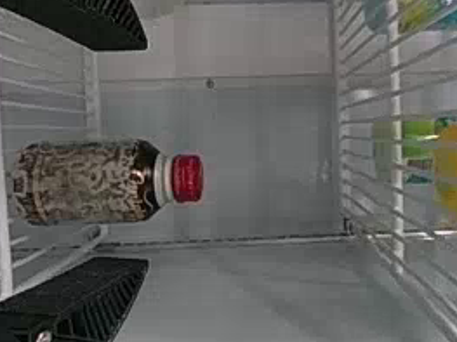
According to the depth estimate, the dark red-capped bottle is 26.5 centimetres from the camera.
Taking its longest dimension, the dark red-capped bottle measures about 13.2 centimetres.
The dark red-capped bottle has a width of 6.1 centimetres.
